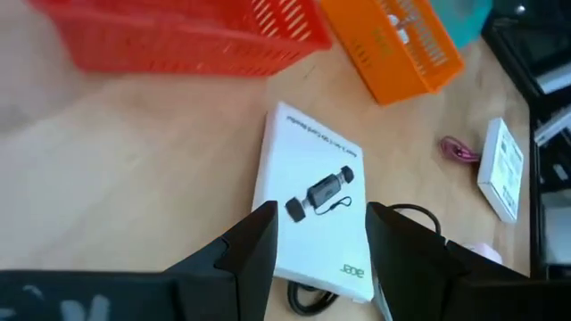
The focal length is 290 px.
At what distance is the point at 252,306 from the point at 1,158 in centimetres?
12.9

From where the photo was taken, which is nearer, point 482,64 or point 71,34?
point 71,34

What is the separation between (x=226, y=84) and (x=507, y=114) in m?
0.57

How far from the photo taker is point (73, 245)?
125 mm

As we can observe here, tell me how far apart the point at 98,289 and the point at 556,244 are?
605mm

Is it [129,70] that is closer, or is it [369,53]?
[129,70]

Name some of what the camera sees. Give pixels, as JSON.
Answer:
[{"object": "black cable", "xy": [307, 299]}]

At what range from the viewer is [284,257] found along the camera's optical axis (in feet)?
0.47

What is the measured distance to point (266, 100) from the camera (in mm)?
214

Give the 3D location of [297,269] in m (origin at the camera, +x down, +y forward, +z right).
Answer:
(0.053, 0.145, 0.005)

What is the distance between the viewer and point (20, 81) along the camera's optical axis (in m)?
0.13

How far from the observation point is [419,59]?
0.34 m

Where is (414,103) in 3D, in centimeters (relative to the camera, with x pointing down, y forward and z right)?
(-7.1, 34.3, 15.1)

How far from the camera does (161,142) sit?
0.16 meters

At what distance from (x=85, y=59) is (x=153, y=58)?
0.03 meters

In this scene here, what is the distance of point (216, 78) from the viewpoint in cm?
19.5

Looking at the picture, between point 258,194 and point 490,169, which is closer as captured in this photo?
point 258,194

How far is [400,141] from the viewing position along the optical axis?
0.983ft
